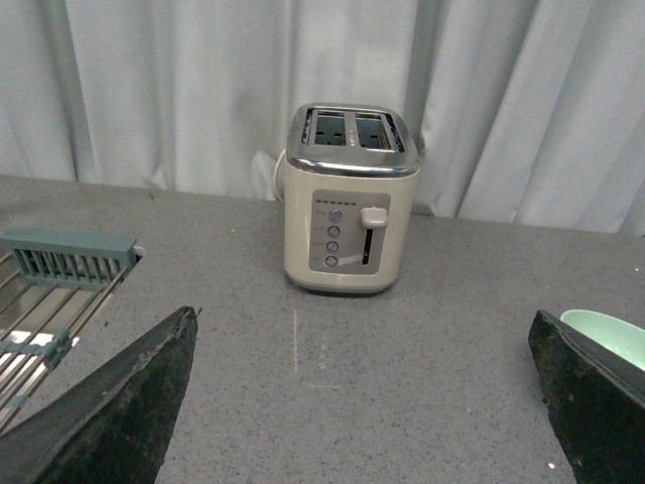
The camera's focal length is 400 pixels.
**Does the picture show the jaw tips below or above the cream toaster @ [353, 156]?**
Below.

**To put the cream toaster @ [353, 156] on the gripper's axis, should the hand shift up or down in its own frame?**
Down.

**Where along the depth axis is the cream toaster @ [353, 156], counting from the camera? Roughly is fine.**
Around 43 centimeters.

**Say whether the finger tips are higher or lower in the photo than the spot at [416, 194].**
Lower.

